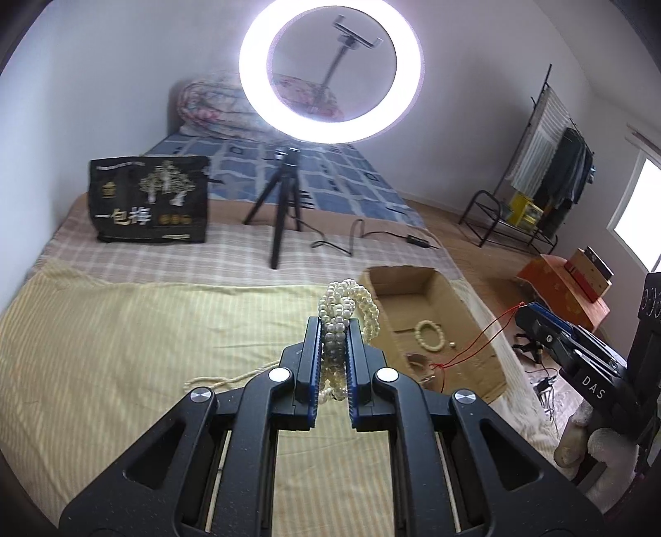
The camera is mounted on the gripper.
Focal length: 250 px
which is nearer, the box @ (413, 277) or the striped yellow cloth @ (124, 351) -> The striped yellow cloth
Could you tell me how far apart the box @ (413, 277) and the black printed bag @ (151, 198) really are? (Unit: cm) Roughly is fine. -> 47 centimeters
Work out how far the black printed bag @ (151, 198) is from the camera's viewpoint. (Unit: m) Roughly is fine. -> 0.33 meters
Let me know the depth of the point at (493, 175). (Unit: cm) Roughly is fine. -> 192 centimeters
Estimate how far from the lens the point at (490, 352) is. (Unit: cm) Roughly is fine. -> 33 centimeters
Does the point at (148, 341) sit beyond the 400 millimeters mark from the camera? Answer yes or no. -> No
